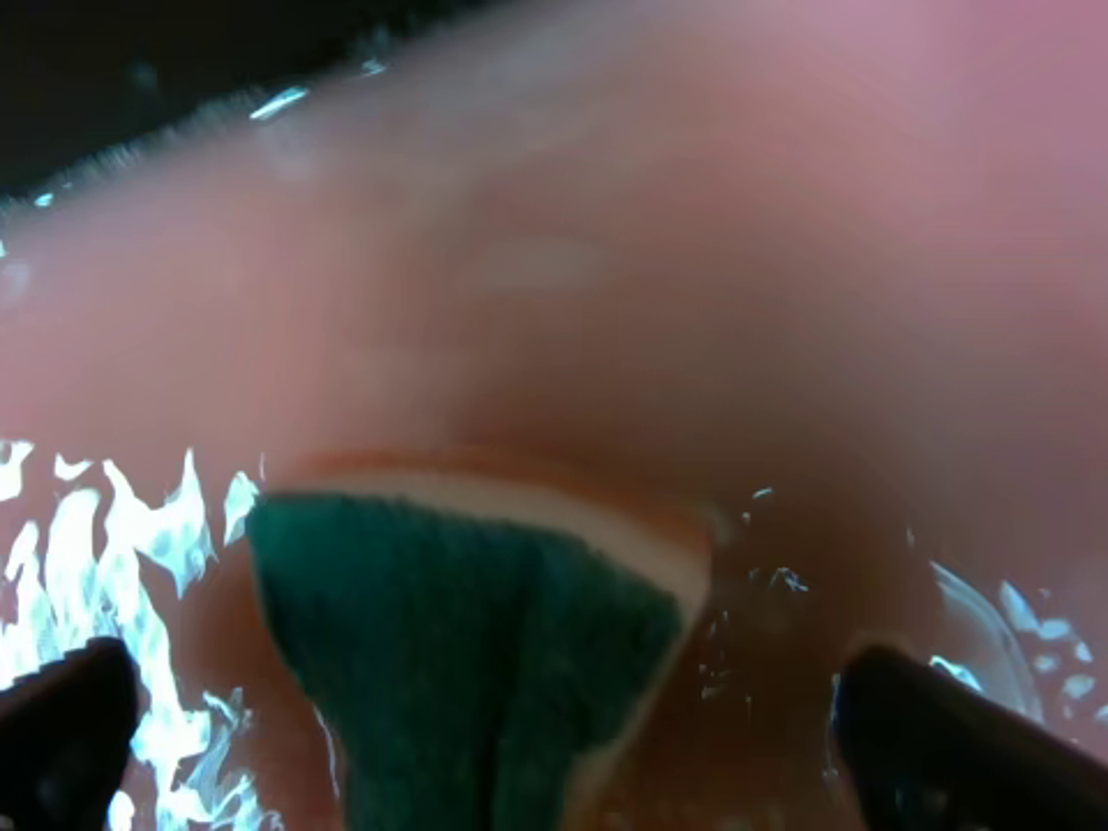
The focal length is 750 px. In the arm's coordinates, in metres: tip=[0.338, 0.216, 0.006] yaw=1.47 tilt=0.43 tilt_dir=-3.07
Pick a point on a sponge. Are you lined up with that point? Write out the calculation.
Sponge: at (481, 589)
Where the gripper would land: (483, 682)
Offset right in the image ≈ 0.001 m
Offset up in the image ≈ 0.014 m
Image right, in the arm's axes = (cos(yaw), sin(yaw)) = (cos(1.47), sin(1.47)) = (0.101, 0.995)
Image up, in the arm's axes = (-sin(yaw), cos(yaw)) = (-0.995, 0.101)
Move = offset right * image right + offset up * image up = 0.001 * (0.101, 0.995) + 0.014 * (-0.995, 0.101) = (-0.014, 0.002) m
Target = tip + move = (0.338, 0.216) + (-0.014, 0.002) = (0.324, 0.218) m
Length of the move = sqrt((-0.014)^2 + 0.002^2) = 0.014 m
Lined up (within 0.02 m)? 0.014 < 0.02, so yes
